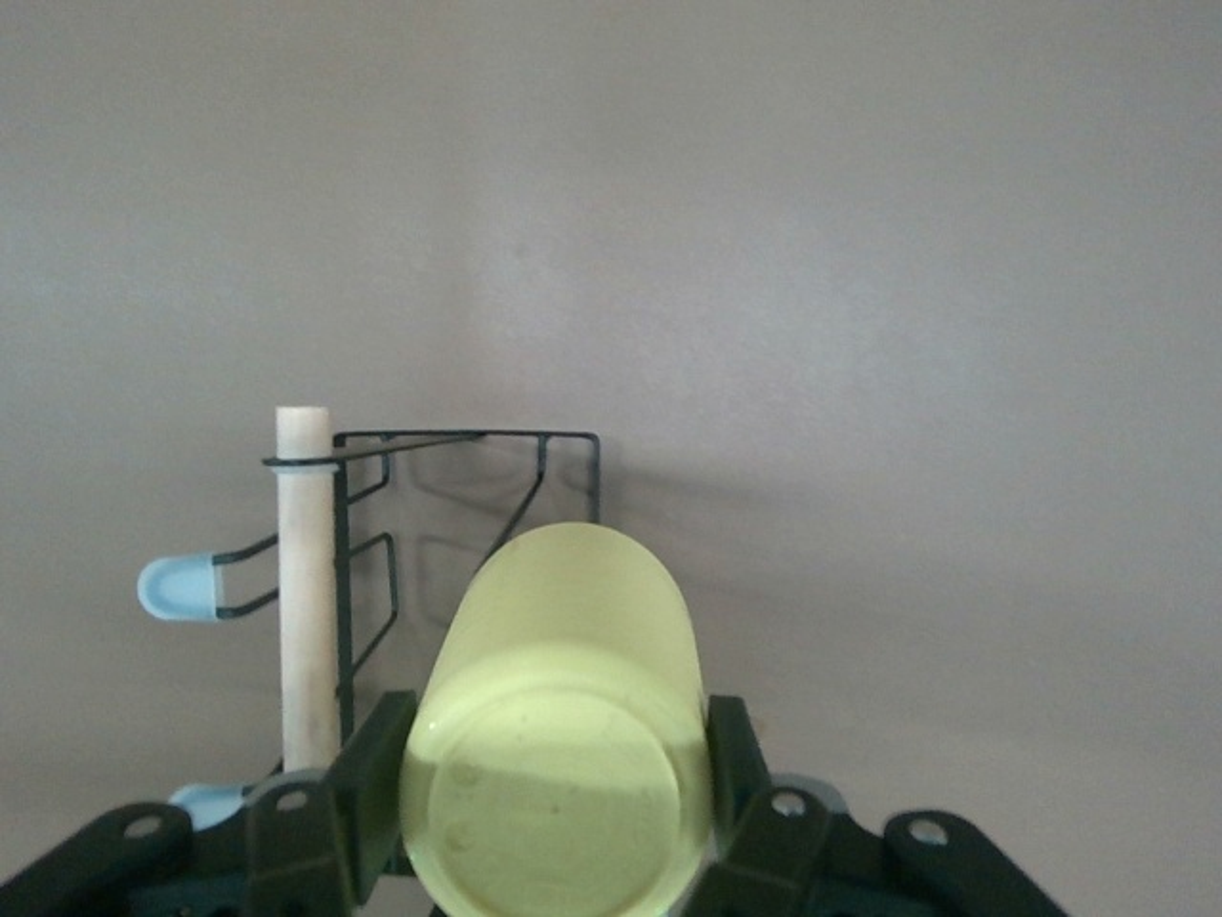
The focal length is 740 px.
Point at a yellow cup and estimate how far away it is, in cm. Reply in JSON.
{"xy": [554, 793], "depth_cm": 12.8}
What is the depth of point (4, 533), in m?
0.390
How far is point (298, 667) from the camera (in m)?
0.202
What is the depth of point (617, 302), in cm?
35.9
